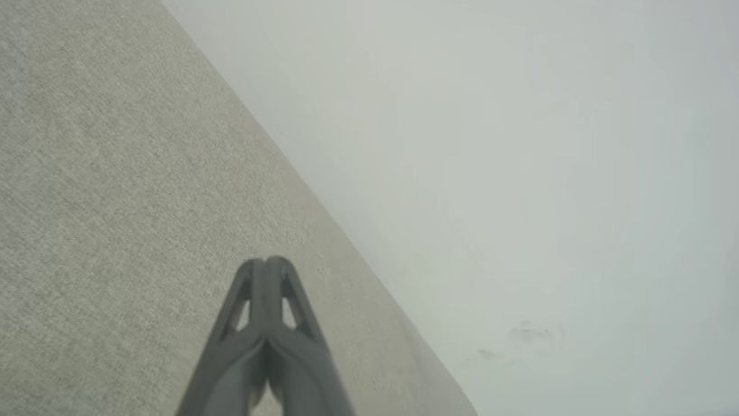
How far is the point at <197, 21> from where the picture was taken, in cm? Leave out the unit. 55.9
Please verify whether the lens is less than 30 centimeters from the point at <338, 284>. no
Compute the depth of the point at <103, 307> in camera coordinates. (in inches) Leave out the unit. 6.7
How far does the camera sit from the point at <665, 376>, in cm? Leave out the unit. 98.7
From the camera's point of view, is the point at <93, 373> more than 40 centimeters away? no
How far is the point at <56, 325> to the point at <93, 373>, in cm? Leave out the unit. 2.4
